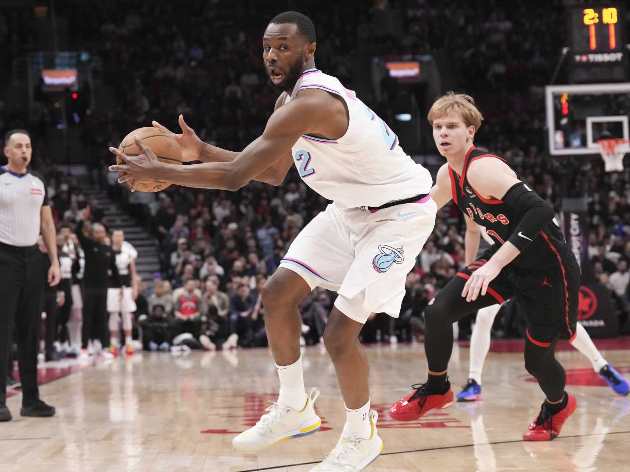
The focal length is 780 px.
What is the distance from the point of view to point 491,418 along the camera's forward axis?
5.18m

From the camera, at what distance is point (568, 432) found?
4.62 metres

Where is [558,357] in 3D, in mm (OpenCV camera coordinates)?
(2896, 1452, 9349)

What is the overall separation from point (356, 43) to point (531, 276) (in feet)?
69.0

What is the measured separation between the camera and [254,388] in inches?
284

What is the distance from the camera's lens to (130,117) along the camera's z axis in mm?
20754

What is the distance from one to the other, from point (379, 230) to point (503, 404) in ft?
8.84

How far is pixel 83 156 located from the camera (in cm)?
2088

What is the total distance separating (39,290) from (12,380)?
2.20 m

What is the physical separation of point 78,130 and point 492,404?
18.0m

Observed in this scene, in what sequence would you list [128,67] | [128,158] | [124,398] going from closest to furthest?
[128,158], [124,398], [128,67]

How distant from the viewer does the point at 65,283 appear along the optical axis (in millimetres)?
10800

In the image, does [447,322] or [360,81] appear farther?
[360,81]

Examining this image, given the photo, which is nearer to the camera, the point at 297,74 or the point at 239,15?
the point at 297,74

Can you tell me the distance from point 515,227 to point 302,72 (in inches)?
64.1

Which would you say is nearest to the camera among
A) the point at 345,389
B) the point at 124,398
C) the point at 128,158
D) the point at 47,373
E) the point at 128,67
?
the point at 128,158

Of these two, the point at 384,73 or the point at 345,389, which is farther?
the point at 384,73

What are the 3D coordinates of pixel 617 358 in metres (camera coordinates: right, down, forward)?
(3.55, 1.43, 9.21)

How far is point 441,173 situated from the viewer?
15.7ft

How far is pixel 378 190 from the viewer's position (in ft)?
12.0

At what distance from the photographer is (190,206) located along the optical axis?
1802cm

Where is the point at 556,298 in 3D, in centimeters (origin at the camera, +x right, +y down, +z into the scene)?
(136, 35, 442)

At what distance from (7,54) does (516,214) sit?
21764mm
